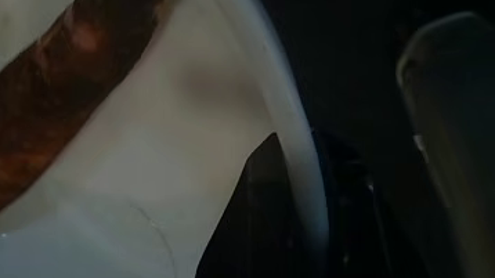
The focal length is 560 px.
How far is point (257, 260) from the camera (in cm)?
6.9
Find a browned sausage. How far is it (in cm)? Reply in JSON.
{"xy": [50, 90], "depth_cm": 12.7}
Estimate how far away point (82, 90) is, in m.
0.126
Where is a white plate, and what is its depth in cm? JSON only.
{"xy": [26, 221], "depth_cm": 15.5}
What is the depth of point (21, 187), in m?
0.150
